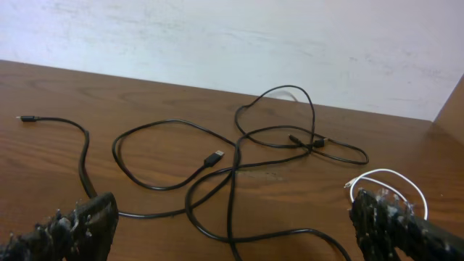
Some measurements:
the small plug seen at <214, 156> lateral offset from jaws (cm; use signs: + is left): 2.5
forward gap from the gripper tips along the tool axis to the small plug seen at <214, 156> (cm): 24.9
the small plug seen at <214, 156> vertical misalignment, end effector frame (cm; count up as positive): -12.3
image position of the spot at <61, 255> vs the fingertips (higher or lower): lower
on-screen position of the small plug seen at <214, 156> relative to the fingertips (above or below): above
